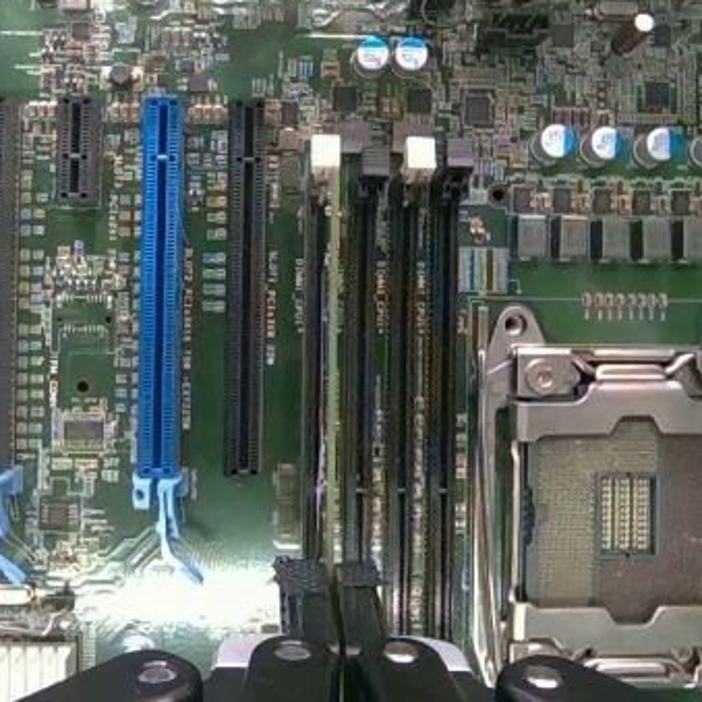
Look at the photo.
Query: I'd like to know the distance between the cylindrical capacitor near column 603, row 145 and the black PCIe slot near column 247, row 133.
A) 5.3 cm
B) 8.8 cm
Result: B
